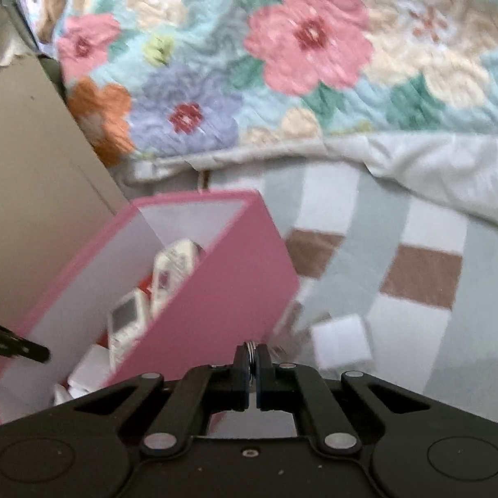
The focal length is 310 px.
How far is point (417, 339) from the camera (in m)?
0.201
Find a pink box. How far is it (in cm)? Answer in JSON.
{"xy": [220, 303], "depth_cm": 21.1}
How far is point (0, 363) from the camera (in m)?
0.250
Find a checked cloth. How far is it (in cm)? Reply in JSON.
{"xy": [438, 287], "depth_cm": 22.0}
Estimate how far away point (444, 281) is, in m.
0.221
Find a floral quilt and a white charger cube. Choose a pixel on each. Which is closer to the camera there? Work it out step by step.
Floral quilt: pixel (315, 70), depth ≈ 26.3 cm
White charger cube: pixel (341, 340), depth ≈ 20.6 cm
Comparison: 20.6 < 26.3
Closer: white charger cube
